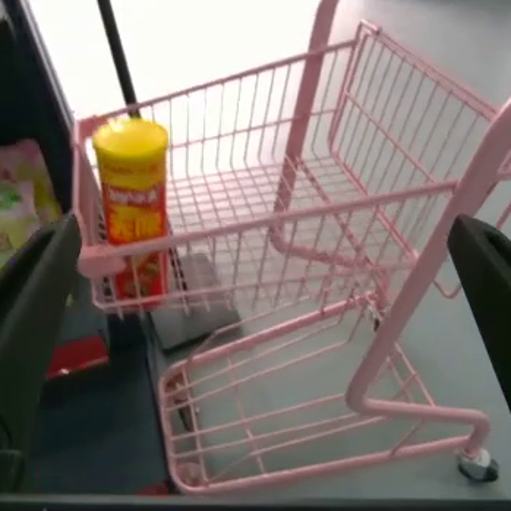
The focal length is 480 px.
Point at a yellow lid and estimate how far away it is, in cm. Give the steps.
Position in the image: (131, 139)
Edge pixels: (94, 139), (167, 139)
Size in pixels = 167 - 94 = 73 px
Real size ≈ 6.6 cm
Distance from the camera = focal length · real size / size in pixels = 480 · 6.6 / 73 = 43.4 cm
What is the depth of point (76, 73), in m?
2.51
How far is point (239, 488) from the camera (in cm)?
89.6
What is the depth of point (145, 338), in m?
1.11
